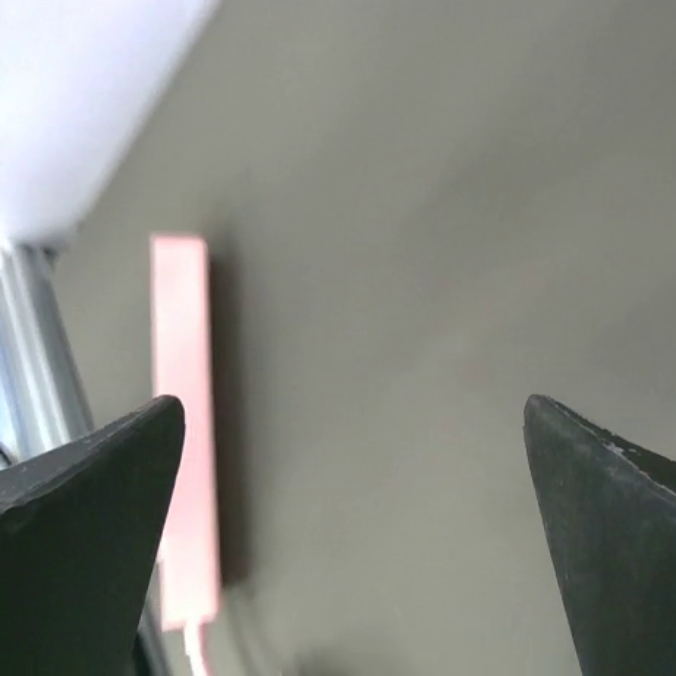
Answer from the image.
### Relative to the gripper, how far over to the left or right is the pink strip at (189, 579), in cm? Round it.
left by 9

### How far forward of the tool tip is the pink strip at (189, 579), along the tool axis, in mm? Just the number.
8

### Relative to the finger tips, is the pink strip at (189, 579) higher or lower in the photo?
lower

